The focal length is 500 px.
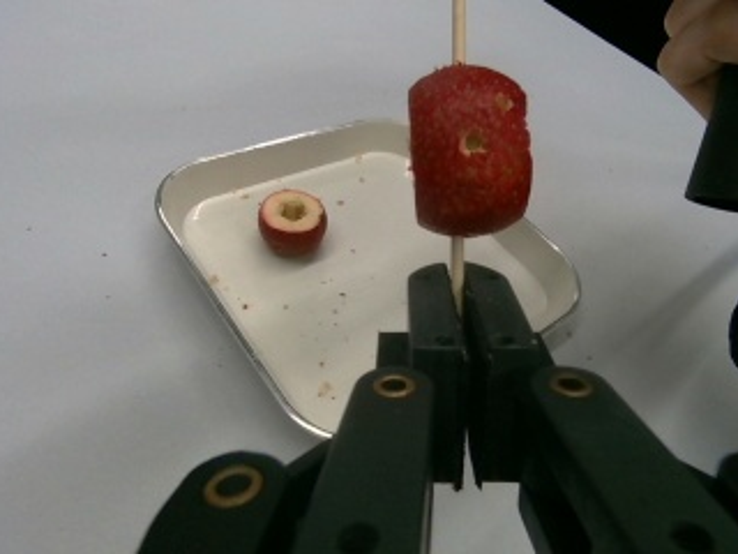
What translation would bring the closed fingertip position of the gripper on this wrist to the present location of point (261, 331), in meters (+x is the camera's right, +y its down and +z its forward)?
(-0.058, 0.014, 0.083)

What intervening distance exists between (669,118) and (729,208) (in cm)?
33.0

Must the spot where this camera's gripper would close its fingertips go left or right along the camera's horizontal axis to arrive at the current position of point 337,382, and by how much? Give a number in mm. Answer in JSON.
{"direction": "left", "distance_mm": 29}

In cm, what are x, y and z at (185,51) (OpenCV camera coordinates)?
(-11.4, -14.1, 31.8)

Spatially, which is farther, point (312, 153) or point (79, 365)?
point (312, 153)

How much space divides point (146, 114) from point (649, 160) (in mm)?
331

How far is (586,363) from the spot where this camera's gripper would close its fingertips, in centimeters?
13.7

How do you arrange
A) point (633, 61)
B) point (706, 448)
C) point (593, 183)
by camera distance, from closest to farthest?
point (706, 448), point (593, 183), point (633, 61)

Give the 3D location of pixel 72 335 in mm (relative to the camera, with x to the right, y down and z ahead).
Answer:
(-105, 21, 183)

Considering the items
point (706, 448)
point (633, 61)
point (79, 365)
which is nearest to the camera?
point (79, 365)

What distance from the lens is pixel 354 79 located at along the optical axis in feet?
1.111

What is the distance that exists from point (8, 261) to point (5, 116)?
9.6cm

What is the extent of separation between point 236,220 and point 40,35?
18.6 cm

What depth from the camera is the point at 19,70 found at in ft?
0.899

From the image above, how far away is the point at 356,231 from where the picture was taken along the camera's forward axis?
0.239m

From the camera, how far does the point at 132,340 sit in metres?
0.186

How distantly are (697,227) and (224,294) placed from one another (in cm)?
28.9

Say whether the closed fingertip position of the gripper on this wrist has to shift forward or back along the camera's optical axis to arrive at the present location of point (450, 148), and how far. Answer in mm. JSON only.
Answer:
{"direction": "back", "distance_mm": 43}

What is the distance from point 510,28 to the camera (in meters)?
0.465

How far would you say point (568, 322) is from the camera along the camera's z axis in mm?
232

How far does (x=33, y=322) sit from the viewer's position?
183 millimetres

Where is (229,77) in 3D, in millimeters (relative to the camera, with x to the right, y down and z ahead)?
(-85, -122, 310)

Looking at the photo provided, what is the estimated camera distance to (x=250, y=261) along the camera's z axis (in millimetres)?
215

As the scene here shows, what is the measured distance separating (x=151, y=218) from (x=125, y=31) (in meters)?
0.171

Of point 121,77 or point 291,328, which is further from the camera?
point 121,77

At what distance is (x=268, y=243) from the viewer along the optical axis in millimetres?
213

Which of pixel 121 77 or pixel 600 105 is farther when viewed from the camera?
pixel 600 105
